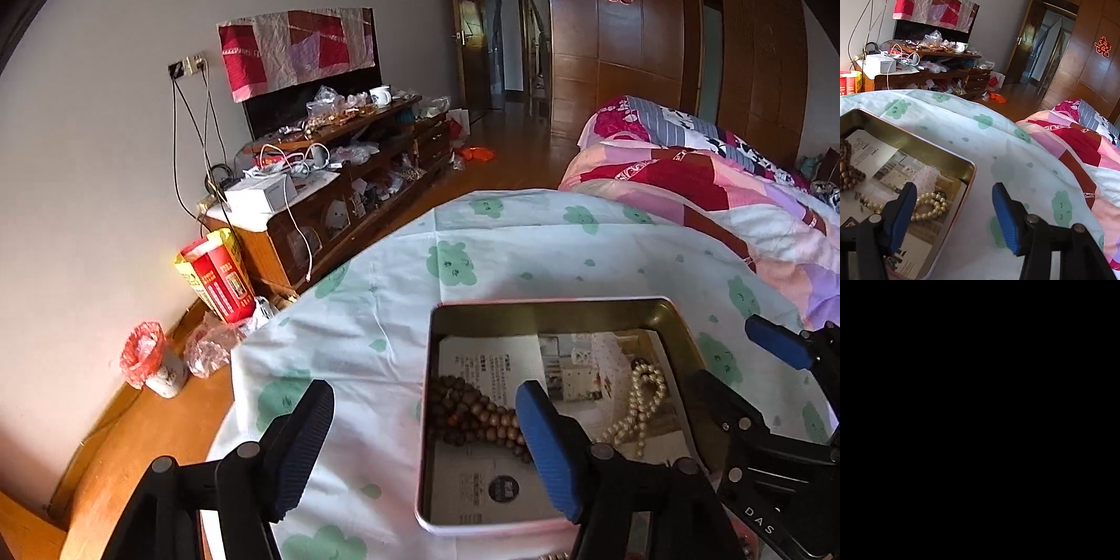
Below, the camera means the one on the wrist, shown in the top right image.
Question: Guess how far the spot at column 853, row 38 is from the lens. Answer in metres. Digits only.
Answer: 0.85

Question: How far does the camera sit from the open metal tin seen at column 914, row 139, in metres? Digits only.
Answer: 0.21

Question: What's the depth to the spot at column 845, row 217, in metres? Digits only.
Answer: 0.12

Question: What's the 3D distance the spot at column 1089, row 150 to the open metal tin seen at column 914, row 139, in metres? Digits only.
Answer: 0.69

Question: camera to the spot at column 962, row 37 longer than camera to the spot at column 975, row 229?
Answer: yes

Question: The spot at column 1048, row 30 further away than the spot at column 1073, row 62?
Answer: yes

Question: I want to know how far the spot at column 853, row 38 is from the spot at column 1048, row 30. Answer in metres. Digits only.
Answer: 4.24

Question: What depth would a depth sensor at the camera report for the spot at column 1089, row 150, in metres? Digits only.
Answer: 0.61

